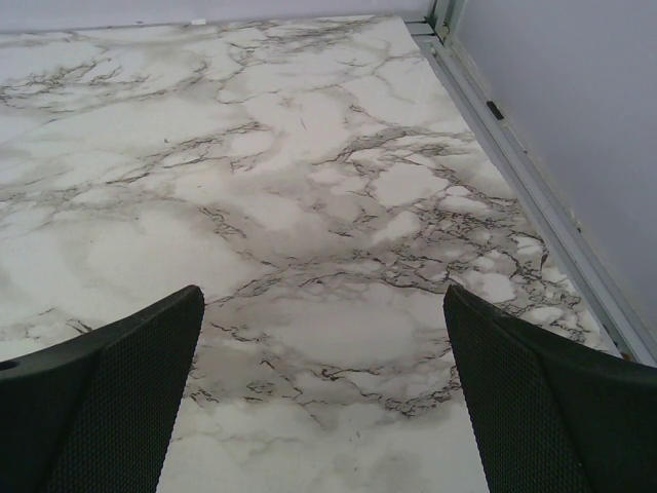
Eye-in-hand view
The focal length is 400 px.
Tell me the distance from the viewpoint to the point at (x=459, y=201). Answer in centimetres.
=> 29.4
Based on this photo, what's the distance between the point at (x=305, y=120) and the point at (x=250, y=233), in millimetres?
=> 125
